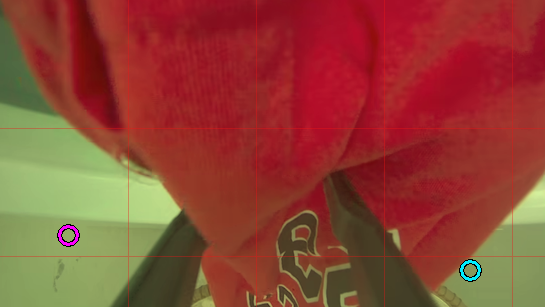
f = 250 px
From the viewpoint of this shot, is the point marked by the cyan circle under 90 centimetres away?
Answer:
yes
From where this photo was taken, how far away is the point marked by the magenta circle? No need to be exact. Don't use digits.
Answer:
thirty-seven centimetres
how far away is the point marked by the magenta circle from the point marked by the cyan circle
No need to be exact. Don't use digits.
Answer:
sixty-two centimetres
